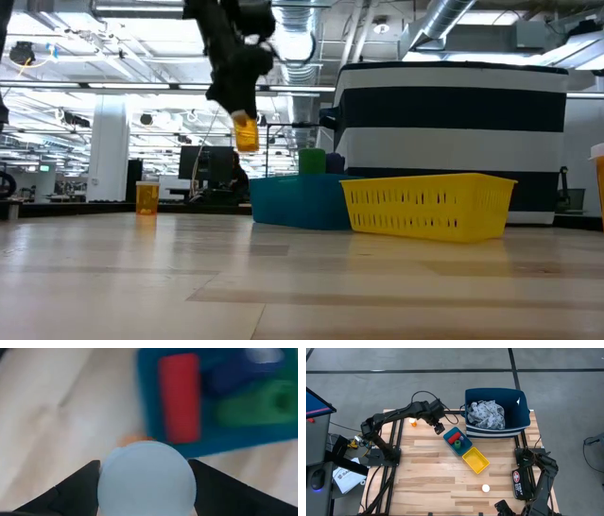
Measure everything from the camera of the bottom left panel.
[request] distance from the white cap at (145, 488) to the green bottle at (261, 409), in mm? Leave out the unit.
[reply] 159
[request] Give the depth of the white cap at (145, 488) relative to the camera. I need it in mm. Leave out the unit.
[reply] 92
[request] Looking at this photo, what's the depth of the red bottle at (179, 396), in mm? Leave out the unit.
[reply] 250
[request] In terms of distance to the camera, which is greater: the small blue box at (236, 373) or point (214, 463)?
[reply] point (214, 463)
